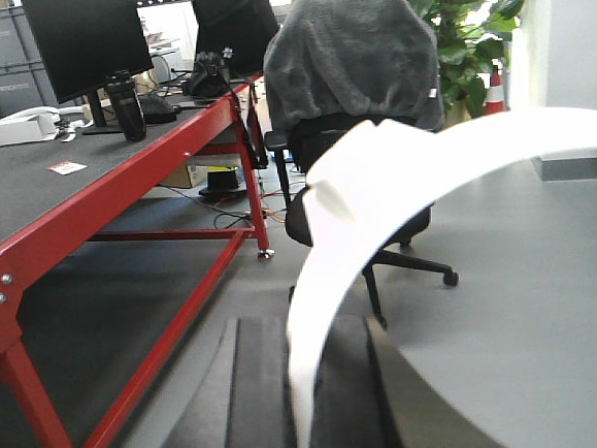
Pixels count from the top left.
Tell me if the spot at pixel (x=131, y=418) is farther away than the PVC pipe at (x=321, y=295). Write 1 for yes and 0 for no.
1
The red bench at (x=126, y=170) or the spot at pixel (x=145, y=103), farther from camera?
The spot at pixel (x=145, y=103), I'd say.
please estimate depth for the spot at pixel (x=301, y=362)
It's about 0.09 m away.
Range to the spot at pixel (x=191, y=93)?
Looks like 2.03 m.
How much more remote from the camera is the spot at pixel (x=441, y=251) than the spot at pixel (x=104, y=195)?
It's 0.91 m deeper.
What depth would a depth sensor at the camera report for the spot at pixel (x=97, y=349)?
About 1.98 m.
